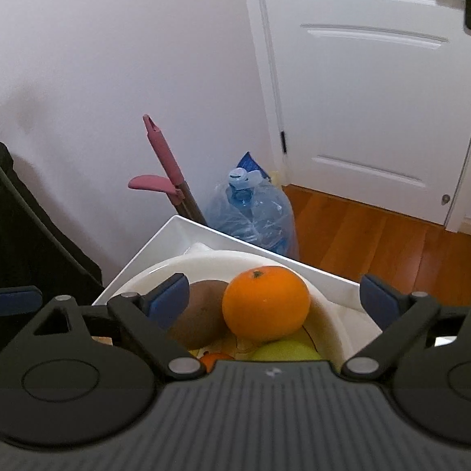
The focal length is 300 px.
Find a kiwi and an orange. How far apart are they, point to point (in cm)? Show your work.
Kiwi: at (198, 315), depth ≈ 19.7 cm
Orange: at (266, 303), depth ≈ 17.5 cm
Difference across the image ≈ 5.1 cm
Depth difference = 19.7 - 17.5 = 2.2 cm
Straight-line distance = √(difference across the image² + depth difference²) = √(5.1² + 2.2²) = 5.6 cm
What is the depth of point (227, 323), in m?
0.185
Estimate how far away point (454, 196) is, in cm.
104.4
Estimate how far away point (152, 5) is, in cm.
61.7
